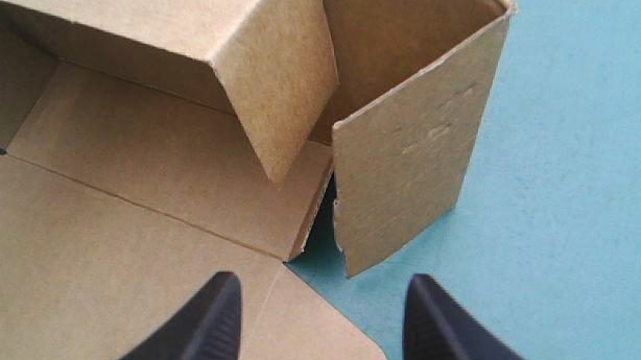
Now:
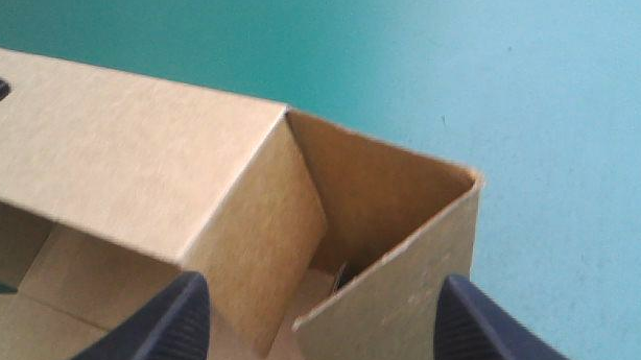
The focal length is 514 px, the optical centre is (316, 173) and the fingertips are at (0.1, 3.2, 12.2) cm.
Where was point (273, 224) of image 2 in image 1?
[293, 58]
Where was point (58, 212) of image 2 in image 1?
[76, 16]
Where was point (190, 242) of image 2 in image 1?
[219, 46]
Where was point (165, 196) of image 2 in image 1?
[188, 7]
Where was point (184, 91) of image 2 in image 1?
out of view
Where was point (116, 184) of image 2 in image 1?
out of view
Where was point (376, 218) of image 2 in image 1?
[392, 69]
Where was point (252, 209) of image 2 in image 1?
[275, 34]
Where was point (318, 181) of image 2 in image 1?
[334, 29]
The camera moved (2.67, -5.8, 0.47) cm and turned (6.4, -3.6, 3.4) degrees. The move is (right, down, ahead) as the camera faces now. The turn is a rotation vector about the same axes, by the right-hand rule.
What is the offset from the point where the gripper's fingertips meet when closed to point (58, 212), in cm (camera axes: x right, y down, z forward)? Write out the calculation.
Same point in image 1: (76, 16)
Lens distortion: small
Corrected for the turn = (76, 16) rotated by (-6.4, 3.6, -3.4) degrees = (113, 93)
Parallax in y = 93 − 212 = -119 px
Pixels from centre = 93 − 173 = -80 px
Depth = (focal length × move down − pixels from centre × move ahead) / parallax = (514 × (-5.8) − (-80) × 0.47) / (-119) = (-2981.2 − (-37.6)) / (-119) = -2943.6 / (-119) = 24.7 cm
Right of the camera ≈ -12.2 cm
Down from the camera ≈ 1.8 cm
Offset = (right, down, depth) − fingertips = (-12.2, 1.8, 24.7) − (0.1, 3.2, 12.2) = (-12.3, -1.4, 12.5) cm
If I closed now, would that point be between the fingertips? no
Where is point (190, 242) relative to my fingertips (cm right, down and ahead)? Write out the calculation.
Same point in image 1: (219, 46)
Lens distortion: small
Corrected for the turn = (219, 46) rotated by (-6.4, 3.6, -3.4) degrees = (248, 111)
Parallax in y = 111 − 242 = -131 px
Pixels from centre = 111 − 173 = -62 px
Depth = (focal length × move down − pixels from centre × move ahead) / parallax = (514 × (-5.8) − (-62) × 0.47) / (-131) = (-2981.2 − (-29.14)) / (-131) = -2952.06 / (-131) = 22.5 cm
Right of the camera = (x − centre x) × depth / focal length = (190 − 316) × 22.5 / 514 = -5.5 cm
Down from the camera = (y − centre y) × depth / focal length = (242 − 173) × 22.5 / 514 = 3.0 cm
Offset = (right, down, depth) − fingertips = (-5.5, 3.0, 22.5) − (0.1, 3.2, 12.2) = (-5.6, -0.2, 10.3) cm
If I closed now, would that point be between the fingertips? no
